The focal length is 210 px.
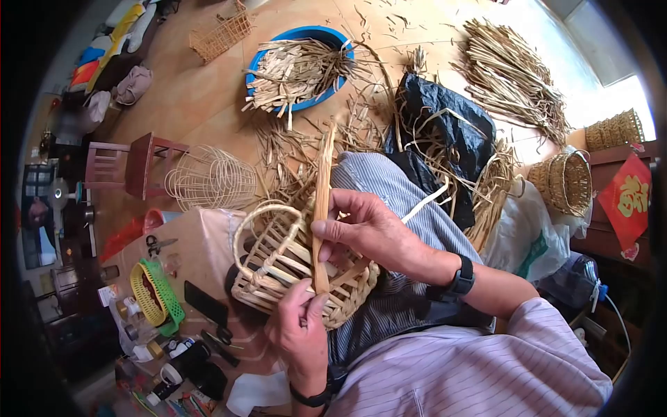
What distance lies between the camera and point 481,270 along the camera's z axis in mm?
230

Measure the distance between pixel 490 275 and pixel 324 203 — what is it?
24.7cm

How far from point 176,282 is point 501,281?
2.502ft

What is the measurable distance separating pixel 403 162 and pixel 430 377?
684 millimetres

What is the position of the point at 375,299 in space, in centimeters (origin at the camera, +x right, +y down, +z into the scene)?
(6.7, 15.7, 36.3)

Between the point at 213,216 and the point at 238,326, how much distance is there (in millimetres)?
298

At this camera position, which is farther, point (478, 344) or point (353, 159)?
point (353, 159)

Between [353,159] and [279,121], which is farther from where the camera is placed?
[279,121]

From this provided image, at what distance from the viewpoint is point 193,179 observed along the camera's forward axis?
73.8 centimetres

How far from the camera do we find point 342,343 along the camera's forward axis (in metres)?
0.364

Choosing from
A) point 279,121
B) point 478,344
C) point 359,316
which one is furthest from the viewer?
point 279,121

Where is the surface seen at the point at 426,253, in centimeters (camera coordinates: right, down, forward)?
(9.9, 4.5, 22.4)

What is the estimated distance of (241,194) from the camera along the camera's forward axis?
753mm

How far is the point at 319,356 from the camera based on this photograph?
23.7 centimetres

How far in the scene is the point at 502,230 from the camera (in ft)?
2.281

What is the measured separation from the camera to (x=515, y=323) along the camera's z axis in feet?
0.668

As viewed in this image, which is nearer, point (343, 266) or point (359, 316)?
point (343, 266)

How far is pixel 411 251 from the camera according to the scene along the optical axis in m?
0.218

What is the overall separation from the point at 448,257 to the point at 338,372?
256mm

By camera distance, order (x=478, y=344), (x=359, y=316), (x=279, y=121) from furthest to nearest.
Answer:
(x=279, y=121)
(x=359, y=316)
(x=478, y=344)

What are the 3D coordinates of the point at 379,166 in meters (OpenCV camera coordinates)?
(0.073, -0.083, 0.369)

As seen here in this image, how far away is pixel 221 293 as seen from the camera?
0.452 m

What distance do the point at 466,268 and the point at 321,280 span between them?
19.0 cm
